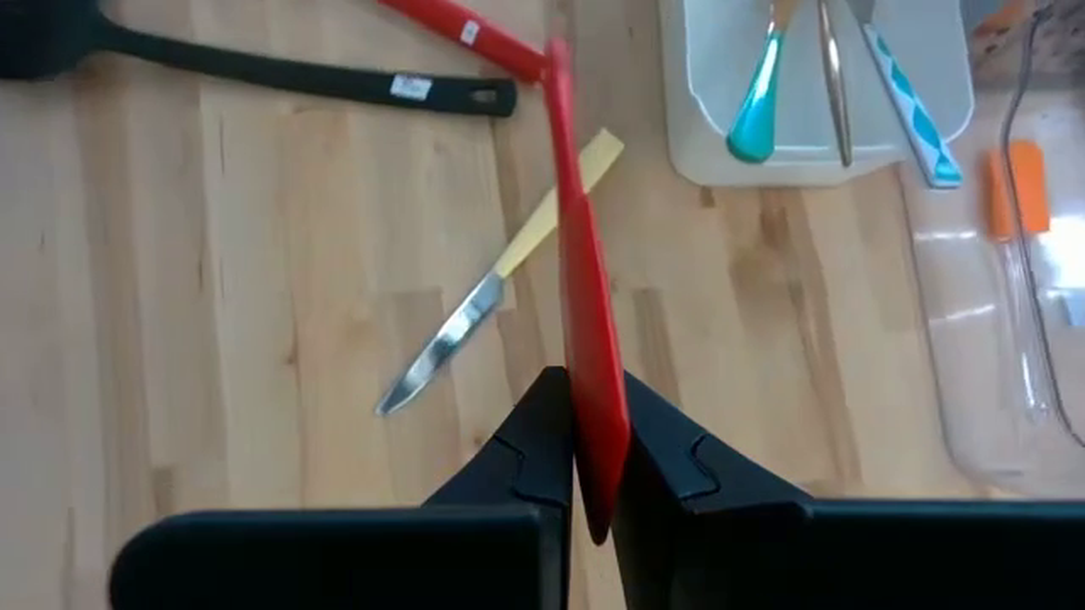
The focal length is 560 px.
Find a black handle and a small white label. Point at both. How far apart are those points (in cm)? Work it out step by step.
Black handle: pixel (443, 94), depth ≈ 33.8 cm
Small white label: pixel (409, 85), depth ≈ 33.8 cm
Difference across the image ≈ 2.2 cm
Depth difference = 33.8 − 33.8 = 0.0 cm
Straight-line distance = √(difference across the image² + depth difference²) = √(2.2² + 0.0²) = 2.2 cm
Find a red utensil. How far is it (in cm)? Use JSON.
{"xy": [594, 361], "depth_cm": 8.2}
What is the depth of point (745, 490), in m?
0.06
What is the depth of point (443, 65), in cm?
34.8
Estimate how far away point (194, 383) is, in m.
0.32
